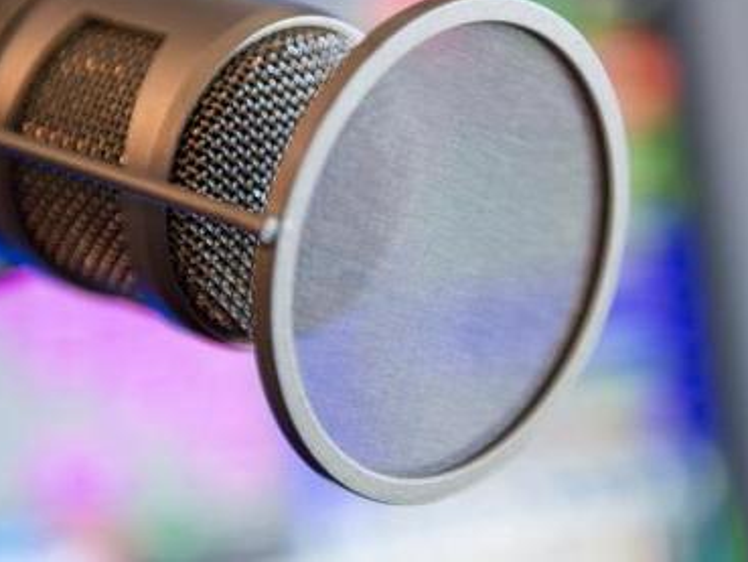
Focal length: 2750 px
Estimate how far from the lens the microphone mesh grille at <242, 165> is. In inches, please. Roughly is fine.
Somewhere near 22 in.
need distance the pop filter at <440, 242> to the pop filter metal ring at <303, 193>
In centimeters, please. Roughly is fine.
~6 cm
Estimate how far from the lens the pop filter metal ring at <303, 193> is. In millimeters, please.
The pop filter metal ring at <303, 193> sits about 502 mm away.
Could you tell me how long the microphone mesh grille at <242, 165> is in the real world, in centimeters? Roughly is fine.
close to 6 cm
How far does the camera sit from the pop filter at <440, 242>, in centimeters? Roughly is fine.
Somewhere near 55 cm.
